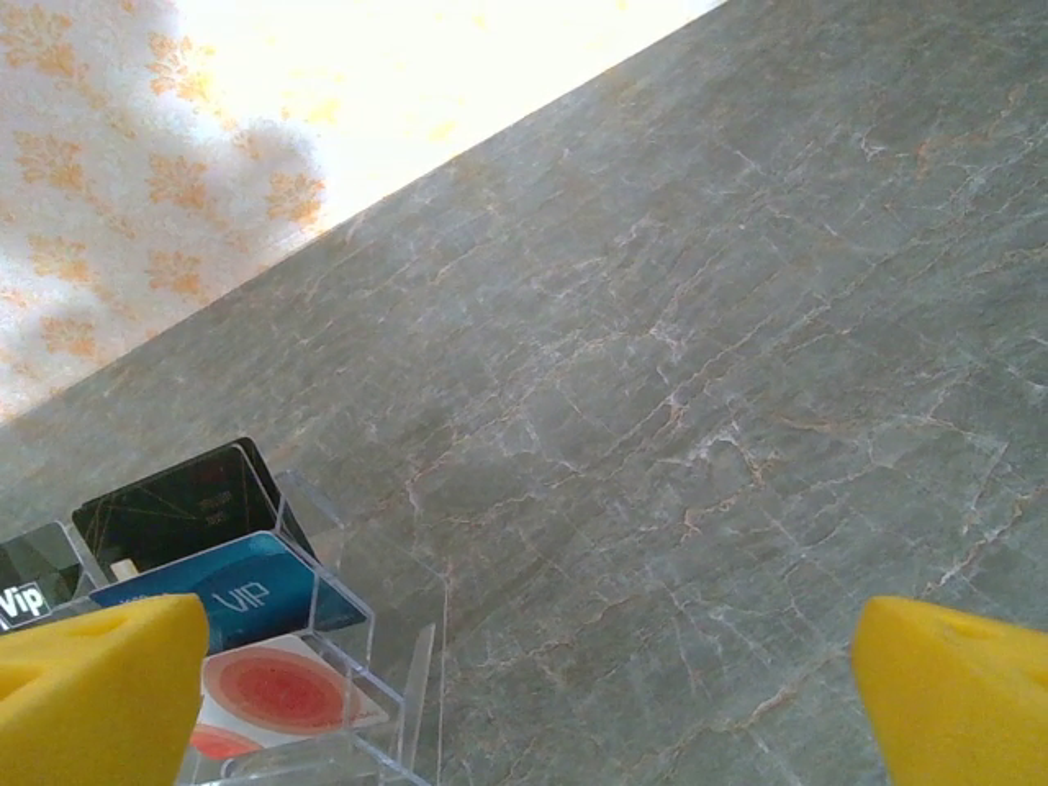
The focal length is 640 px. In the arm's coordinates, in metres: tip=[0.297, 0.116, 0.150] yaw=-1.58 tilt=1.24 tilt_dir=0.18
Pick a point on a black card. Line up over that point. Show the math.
Black card: at (177, 500)
Where the gripper would land: below the picture
Error right in the picture ≈ -0.157 m
Error up in the picture ≈ 0.085 m
Picture right, in the arm's axes = (cos(yaw), sin(yaw)) = (cos(-1.58), sin(-1.58)) = (-0.009, -1.000)
Picture up, in the arm's axes = (-sin(yaw), cos(yaw)) = (1.000, -0.009)
Move = error right × picture right + error up × picture up = -0.157 × (-0.009, -1.000) + 0.085 × (1.000, -0.009) = (0.086, 0.156) m
Target = tip + move = (0.297, 0.116) + (0.086, 0.156) = (0.383, 0.272) m
Length of the move = √(0.086² + 0.156²) = 0.178 m
Lined up already (within 0.02 m)? 0.178 ≥ 0.02, so no
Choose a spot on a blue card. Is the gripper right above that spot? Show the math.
Blue card: at (230, 603)
Where the gripper would land: below the picture
Error right in the picture ≈ -0.154 m
Error up in the picture ≈ 0.058 m
Picture right, in the arm's axes = (cos(yaw), sin(yaw)) = (cos(-1.58), sin(-1.58)) = (-0.009, -1.000)
Picture up, in the arm's axes = (-sin(yaw), cos(yaw)) = (1.000, -0.009)
Move = error right × picture right + error up × picture up = -0.154 × (-0.009, -1.000) + 0.058 × (1.000, -0.009) = (0.059, 0.153) m
Target = tip + move = (0.297, 0.116) + (0.059, 0.153) = (0.356, 0.269) m
Length of the move = √(0.059² + 0.153²) = 0.164 m
Lined up (within 0.02 m)? 0.164 ≥ 0.02, so no
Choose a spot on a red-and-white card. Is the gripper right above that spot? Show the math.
Red-and-white card: at (269, 688)
Where the gripper would land: below the picture
Error right in the picture ≈ -0.148 m
Error up in the picture ≈ 0.035 m
Picture right, in the arm's axes = (cos(yaw), sin(yaw)) = (cos(-1.58), sin(-1.58)) = (-0.009, -1.000)
Picture up, in the arm's axes = (-sin(yaw), cos(yaw)) = (1.000, -0.009)
Move = error right × picture right + error up × picture up = -0.148 × (-0.009, -1.000) + 0.035 × (1.000, -0.009) = (0.036, 0.148) m
Target = tip + move = (0.297, 0.116) + (0.036, 0.148) = (0.333, 0.264) m
Length of the move = √(0.036² + 0.148²) = 0.152 m
Lined up (within 0.02 m)? 0.152 ≥ 0.02, so no
